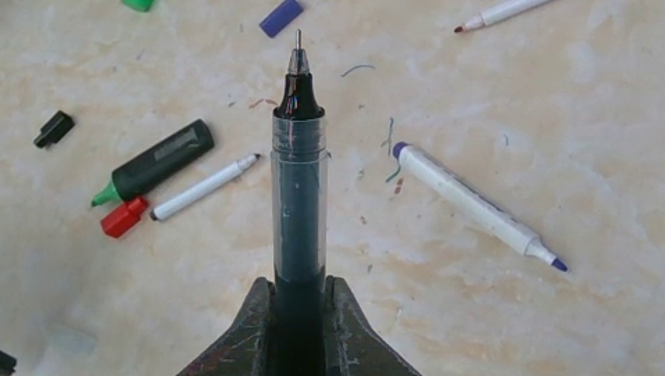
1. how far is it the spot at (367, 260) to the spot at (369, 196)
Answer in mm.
38 mm.
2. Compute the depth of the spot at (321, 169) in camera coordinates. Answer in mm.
104 mm.
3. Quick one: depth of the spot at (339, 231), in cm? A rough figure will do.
34 cm.
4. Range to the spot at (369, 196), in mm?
345 mm.
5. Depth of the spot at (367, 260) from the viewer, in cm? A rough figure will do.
33 cm.
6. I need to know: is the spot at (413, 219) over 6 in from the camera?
Yep.
